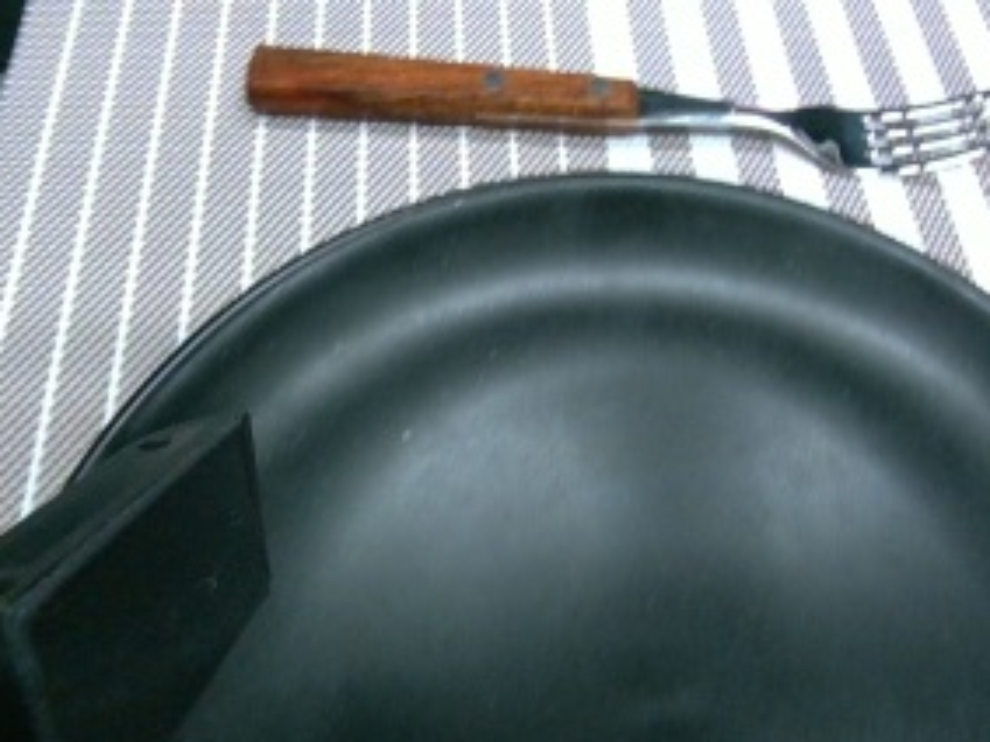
Which way should the gripper drift, left or right, to bump into the wooden handle? Format: JSON
Answer: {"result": "left"}
Is the horizontal gap from the wooden handle to the left edge bigger than half the image width? Format: JSON
Answer: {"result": "no"}
